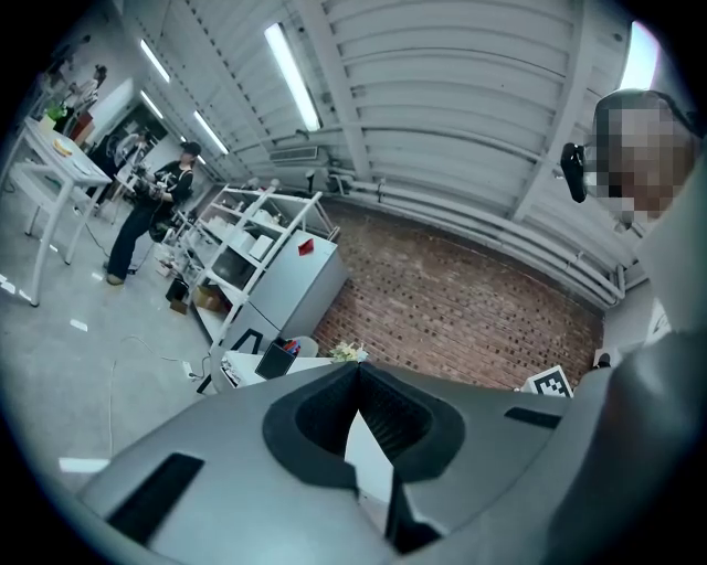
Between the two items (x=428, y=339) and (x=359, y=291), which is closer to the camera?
(x=428, y=339)

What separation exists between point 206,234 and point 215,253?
0.666 m

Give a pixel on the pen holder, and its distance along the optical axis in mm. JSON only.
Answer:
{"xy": [276, 359], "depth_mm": 456}

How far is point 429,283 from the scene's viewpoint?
173.6 centimetres

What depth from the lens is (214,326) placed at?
1.462 meters

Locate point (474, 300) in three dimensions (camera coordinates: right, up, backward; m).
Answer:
(1.235, -0.206, -1.544)

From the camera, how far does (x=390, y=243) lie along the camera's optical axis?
2.042 metres

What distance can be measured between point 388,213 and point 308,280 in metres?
1.568

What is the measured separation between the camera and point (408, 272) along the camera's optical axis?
1.840 m

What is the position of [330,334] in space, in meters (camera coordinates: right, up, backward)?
(-0.280, -0.583, -1.747)

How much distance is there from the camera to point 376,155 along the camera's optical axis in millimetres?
1888

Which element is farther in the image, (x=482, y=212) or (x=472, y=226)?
(x=472, y=226)

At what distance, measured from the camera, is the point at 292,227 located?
1.574 m

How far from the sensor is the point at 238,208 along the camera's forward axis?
217.7 cm

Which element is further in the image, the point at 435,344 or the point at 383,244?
the point at 383,244

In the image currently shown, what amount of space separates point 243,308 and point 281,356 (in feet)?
4.055

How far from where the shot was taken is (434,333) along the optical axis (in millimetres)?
1523

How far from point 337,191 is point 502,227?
2319 mm
